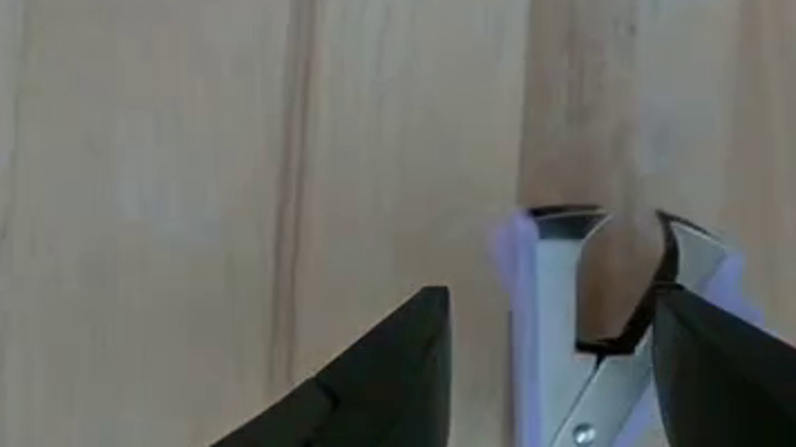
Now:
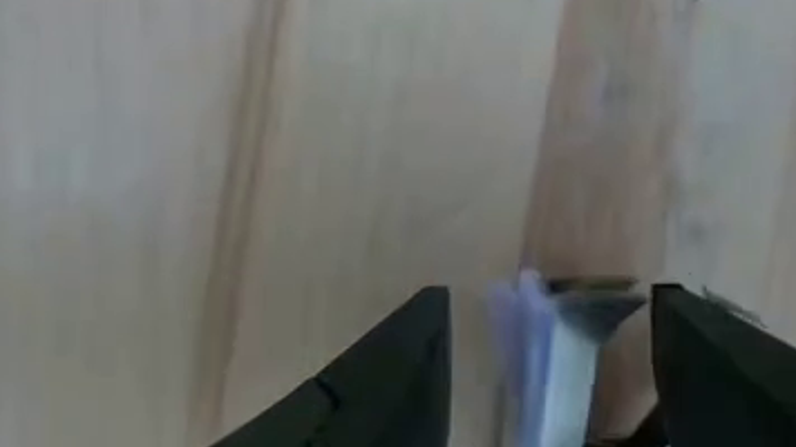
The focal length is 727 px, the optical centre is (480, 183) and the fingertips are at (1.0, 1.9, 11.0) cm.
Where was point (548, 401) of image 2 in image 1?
[541, 309]
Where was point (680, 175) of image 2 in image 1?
[639, 167]
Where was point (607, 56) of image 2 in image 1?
[566, 84]
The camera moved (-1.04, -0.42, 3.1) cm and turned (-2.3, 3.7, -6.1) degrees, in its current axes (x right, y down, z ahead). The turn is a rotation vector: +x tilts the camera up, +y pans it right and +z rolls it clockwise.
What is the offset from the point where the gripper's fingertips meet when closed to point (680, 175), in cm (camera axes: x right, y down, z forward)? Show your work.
In image 1: (639, 167)
Lens distortion: small
With the camera's turn undone = (639, 167) rotated by (2.3, -3.7, 6.1) degrees = (593, 153)
Shift in x = 593 - 680 = -87 px
Pixels from centre = 593 - 480 = 113 px
Depth = (focal length * move right - pixels from centre * move ahead) / shift = (727 * (-1.04) - 113 * 3.1) / (-87) = (-756.08 - 350.3) / (-87) = -1106.38 / (-87) = 12.7 cm
Right of the camera = (x - centre x) * depth / focal length = (680 - 480) * 12.7 / 727 = 3.5 cm
Down from the camera = (y - centre y) * depth / focal length = (175 - 183) * 12.7 / 727 = -0.1 cm
Offset = (right, down, depth) - fingertips = (3.5, -0.1, 12.7) - (1.0, 1.9, 11.0) = (2.5, -2.0, 1.7) cm
Between the fingers? no
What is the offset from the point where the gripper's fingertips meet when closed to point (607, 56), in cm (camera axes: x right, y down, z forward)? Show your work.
In image 1: (566, 84)
Lens distortion: small
With the camera's turn undone = (566, 84) rotated by (2.3, -3.7, 6.1) degrees = (531, 62)
Shift in x = 531 - 607 = -76 px
Pixels from centre = 531 - 480 = 51 px
Depth = (focal length * move right - pixels from centre * move ahead) / shift = (727 * (-1.04) - 51 * 3.1) / (-76) = (-756.08 - 158.1) / (-76) = -914.18 / (-76) = 12.0 cm
Right of the camera = (x - centre x) * depth / focal length = (607 - 480) * 12.0 / 727 = 2.1 cm
Down from the camera = (y - centre y) * depth / focal length = (56 - 183) * 12.0 / 727 = -2.1 cm
Offset = (right, down, depth) - fingertips = (2.1, -2.1, 12.0) - (1.0, 1.9, 11.0) = (1.1, -4.0, 1.0) cm
Between the fingers? no
